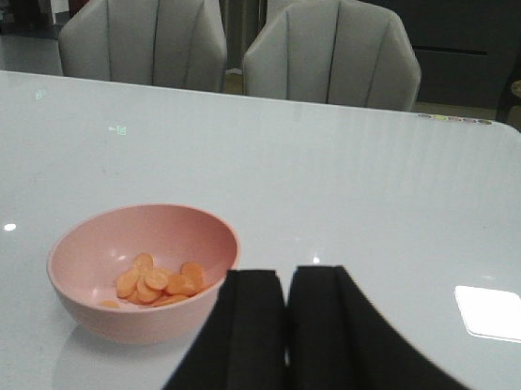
The sideways correction needed to align the end effector with the ham near (157, 282) is 3.8in to the left.
The Euclidean distance from the gripper fingertips to the bowl near (91, 262) is 11.1in.
The axial distance from the jaws to the ham near (157, 282) is 8.3in.
